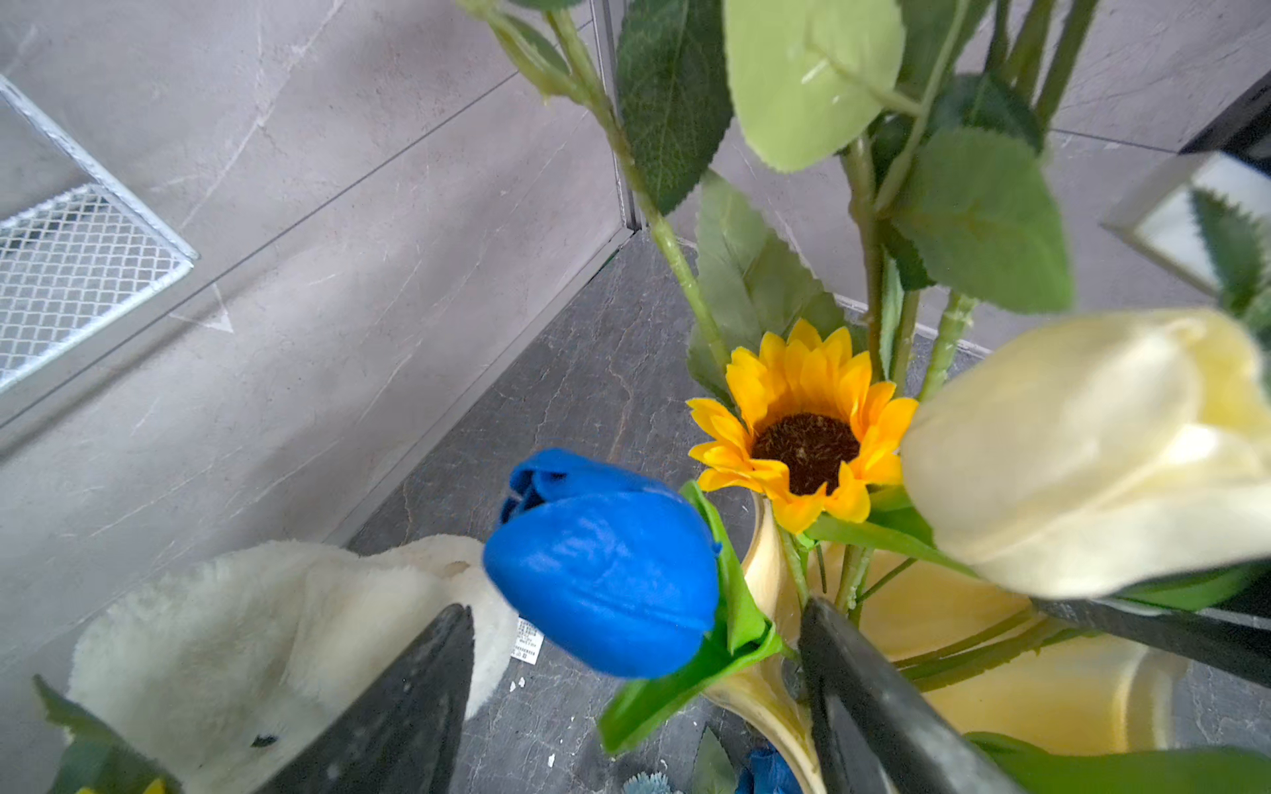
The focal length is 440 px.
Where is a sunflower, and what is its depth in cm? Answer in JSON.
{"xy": [801, 415], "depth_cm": 16.2}
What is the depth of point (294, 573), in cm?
20.5
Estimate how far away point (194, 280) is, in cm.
29.3
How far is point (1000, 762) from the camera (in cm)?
14.2
